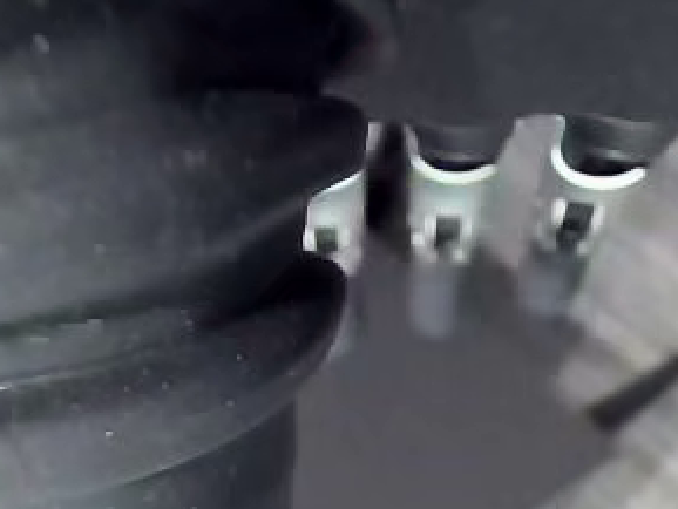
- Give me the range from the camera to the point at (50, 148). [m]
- Approx. 0.047 m.
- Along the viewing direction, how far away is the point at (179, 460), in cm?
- Approx. 5.4 cm.
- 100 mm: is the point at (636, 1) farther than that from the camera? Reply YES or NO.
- NO.
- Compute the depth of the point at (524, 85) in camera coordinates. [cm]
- Approx. 9.0 cm.
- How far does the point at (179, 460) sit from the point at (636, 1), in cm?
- Approx. 6.3 cm.
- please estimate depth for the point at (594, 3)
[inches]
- Approx. 3.0 in.
